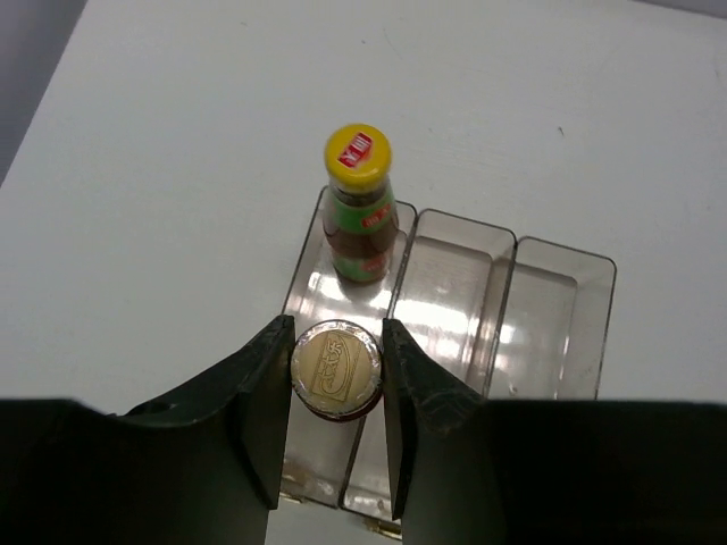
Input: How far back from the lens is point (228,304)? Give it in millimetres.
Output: 394
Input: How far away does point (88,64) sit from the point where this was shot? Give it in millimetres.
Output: 449
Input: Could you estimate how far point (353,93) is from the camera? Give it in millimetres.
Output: 438
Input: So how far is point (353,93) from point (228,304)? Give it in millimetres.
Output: 237
